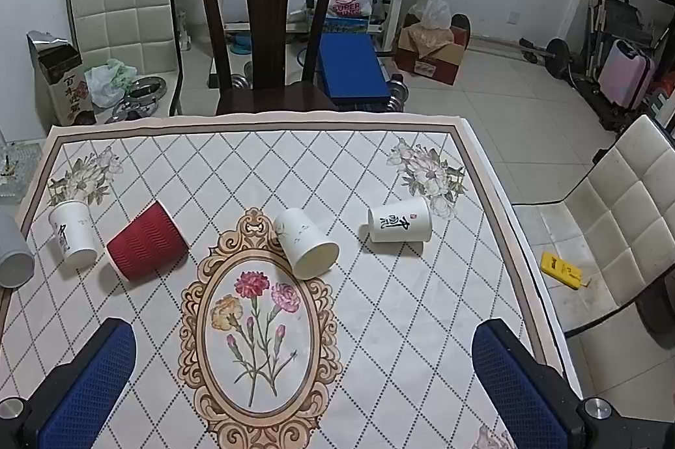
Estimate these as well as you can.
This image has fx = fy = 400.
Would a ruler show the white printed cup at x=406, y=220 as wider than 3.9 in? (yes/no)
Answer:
no
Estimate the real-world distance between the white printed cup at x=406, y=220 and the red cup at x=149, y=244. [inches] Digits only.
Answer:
14.6
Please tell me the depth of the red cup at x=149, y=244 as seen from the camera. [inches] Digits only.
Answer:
20.7
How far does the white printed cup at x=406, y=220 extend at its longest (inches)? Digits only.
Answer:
3.8
